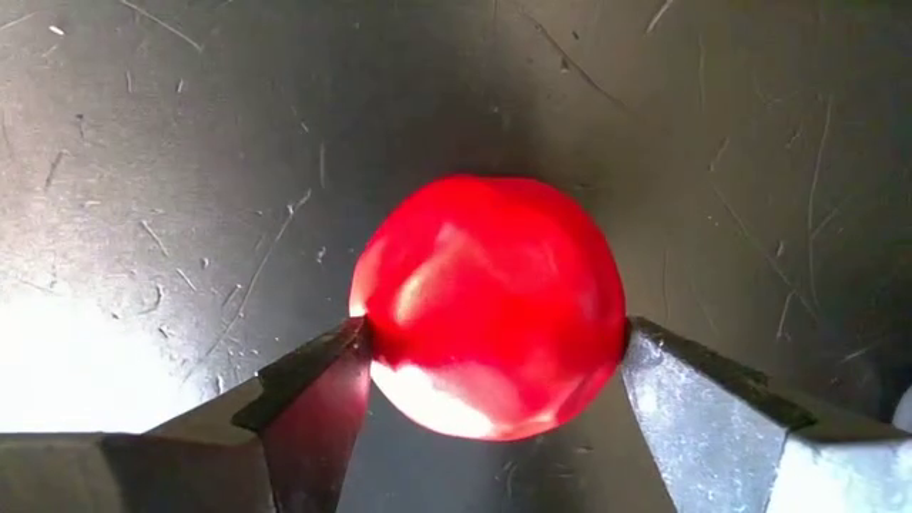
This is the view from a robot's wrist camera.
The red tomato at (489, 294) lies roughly 2.1 cm from the fingertips.
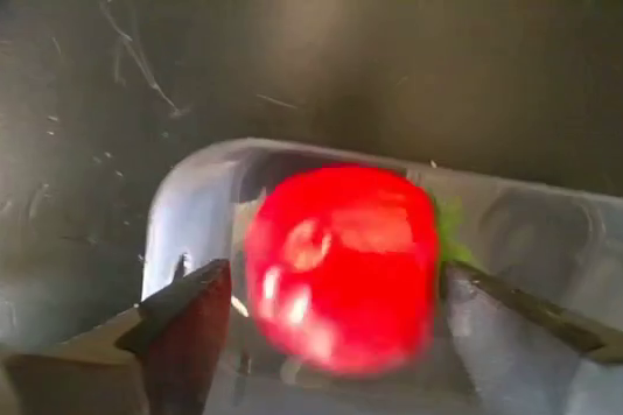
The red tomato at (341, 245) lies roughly 1.5 cm from the fingertips.
